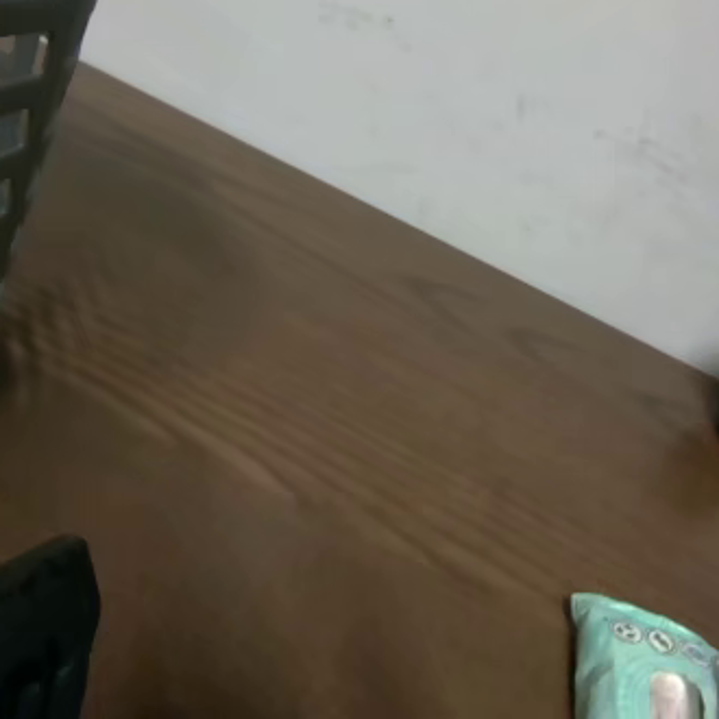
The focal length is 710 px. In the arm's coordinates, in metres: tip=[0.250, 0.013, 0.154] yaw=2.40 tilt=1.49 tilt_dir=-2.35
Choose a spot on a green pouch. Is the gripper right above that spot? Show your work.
Green pouch: pixel (648, 676)
Where the gripper would land: below the picture
Error right in the picture ~ 0.161 m
Error up in the picture ~ 0.105 m
Picture right, in the arm's axes = (cos(yaw), sin(yaw)) = (cos(2.40), sin(2.40)) = (-0.737, 0.675)
Picture up, in the arm's axes = (-sin(yaw), cos(yaw)) = (-0.675, -0.737)
Move = error right * picture right + error up * picture up = 0.161 * (-0.737, 0.675) + 0.105 * (-0.675, -0.737) = (-0.190, 0.031) m
Target = tip + move = (0.250, 0.013) + (-0.190, 0.031) = (0.060, 0.044) m
Length of the move = sqrt((-0.190)**2 + 0.031**2) = 0.193 m
Lined up (within 0.02 m)? 0.193 >= 0.02, so no
